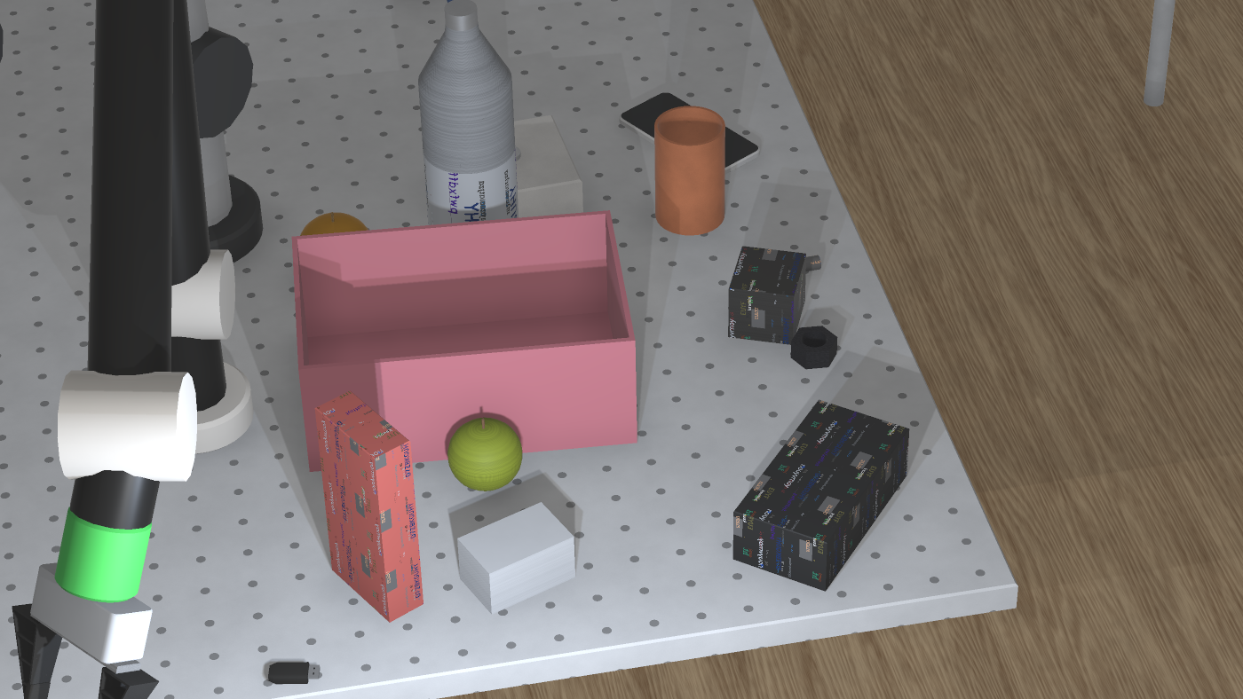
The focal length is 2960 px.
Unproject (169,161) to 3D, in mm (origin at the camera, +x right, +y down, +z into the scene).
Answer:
(-351, -146, 2292)

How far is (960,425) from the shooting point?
3659mm

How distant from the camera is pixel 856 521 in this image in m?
2.57

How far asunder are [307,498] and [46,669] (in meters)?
0.44

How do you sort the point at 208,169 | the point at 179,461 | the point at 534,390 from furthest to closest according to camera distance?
the point at 208,169, the point at 534,390, the point at 179,461

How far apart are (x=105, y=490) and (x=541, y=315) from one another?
766 millimetres

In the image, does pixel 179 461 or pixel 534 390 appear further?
pixel 534 390

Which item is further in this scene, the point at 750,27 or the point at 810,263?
the point at 750,27

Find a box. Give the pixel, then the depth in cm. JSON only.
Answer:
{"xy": [370, 505], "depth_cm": 245.9}

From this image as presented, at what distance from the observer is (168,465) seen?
215.1cm

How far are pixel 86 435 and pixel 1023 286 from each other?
6.450 ft

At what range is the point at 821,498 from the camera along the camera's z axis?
256.0 centimetres

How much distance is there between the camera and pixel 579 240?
9.199ft

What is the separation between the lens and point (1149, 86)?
4185mm

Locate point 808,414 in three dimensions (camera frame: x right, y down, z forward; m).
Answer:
(0.168, 0.058, 2.650)

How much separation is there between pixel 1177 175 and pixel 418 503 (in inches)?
68.75

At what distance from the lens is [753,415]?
2.74 m

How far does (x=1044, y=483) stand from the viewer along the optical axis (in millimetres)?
3572
